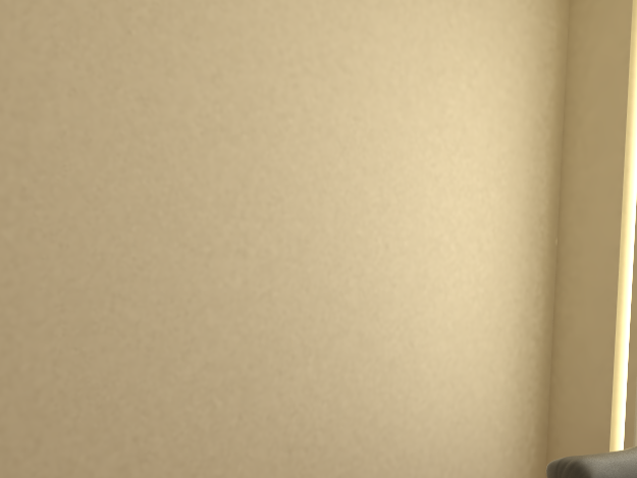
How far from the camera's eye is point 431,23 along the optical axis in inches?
151

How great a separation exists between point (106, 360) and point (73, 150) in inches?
28.7

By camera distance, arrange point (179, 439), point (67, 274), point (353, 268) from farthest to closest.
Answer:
point (353, 268)
point (179, 439)
point (67, 274)

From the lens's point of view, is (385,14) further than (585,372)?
No

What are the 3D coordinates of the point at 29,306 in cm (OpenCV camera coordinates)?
(-96, 22, 294)

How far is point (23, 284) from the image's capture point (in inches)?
115

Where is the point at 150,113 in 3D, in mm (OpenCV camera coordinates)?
(-591, -441, 3155)

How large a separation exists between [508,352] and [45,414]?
2.10 m

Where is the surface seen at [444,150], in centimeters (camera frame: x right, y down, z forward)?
(53, -38, 389)

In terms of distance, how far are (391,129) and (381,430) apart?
1238 millimetres

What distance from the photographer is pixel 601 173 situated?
407 cm

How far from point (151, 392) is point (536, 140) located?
212cm

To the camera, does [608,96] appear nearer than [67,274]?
No

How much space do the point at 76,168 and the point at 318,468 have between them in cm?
152

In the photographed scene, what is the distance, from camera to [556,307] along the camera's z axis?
4251mm

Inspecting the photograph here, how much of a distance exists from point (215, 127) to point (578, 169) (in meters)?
1.79

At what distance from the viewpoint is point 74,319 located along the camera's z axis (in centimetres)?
302

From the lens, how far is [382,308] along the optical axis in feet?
12.2

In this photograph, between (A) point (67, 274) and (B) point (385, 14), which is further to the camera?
(B) point (385, 14)

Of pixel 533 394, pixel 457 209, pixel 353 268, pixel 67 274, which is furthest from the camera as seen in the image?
pixel 533 394

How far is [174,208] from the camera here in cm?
321

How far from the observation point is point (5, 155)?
288 cm

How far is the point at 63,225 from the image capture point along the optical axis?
2.99m
